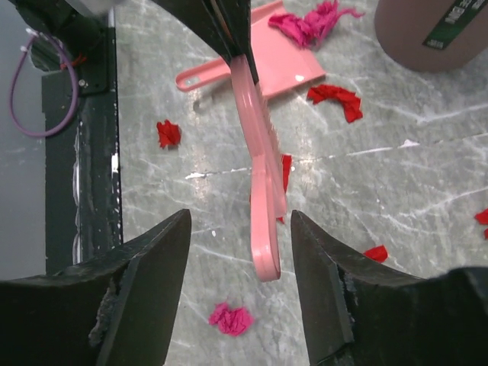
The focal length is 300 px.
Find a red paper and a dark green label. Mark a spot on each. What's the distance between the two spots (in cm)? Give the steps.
Red paper: at (324, 91), depth ≈ 42.4 cm
Dark green label: at (453, 30), depth ≈ 32.8 cm
Difference across the image ≈ 12.6 cm
Depth difference = 42.4 - 32.8 = 9.6 cm
Total distance = sqrt(difference across the image^2 + depth difference^2) = sqrt(12.6^2 + 9.6^2) = 15.8 cm
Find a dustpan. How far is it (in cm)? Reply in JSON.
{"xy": [285, 66], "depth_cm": 44.8}
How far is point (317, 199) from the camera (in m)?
0.410
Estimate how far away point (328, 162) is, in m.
0.417
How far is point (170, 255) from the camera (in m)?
0.114
